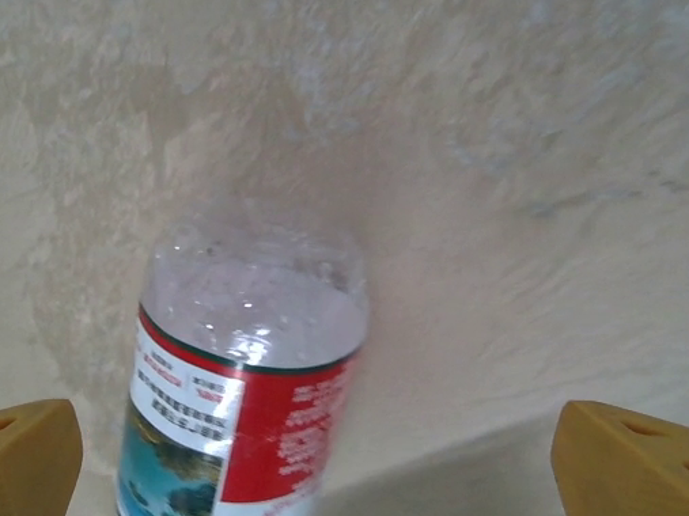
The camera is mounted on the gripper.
What's the camera's distance to the surface at column 143, row 178 (inches)? Answer: Roughly 8.0 inches from the viewpoint.
Tell me if the surface at column 219, row 37 is beyond 16 inches from the camera. Answer: Nope.
is the surface at column 29, row 440 more distant from the lens than the surface at column 283, row 19 Answer: Nope.
For this image, determine the depth of the surface at column 238, row 315. [inches] Answer: 4.6 inches from the camera.
Quick one: depth of the surface at column 470, row 27 (inches)? Answer: It's about 6.2 inches away.
Kindly provide the distance between the surface at column 238, row 315 and the surface at column 29, row 440. [inches] Answer: Straight line: 1.8 inches.
please estimate depth for the surface at column 38, row 478
[inches] Answer: Roughly 3.2 inches.
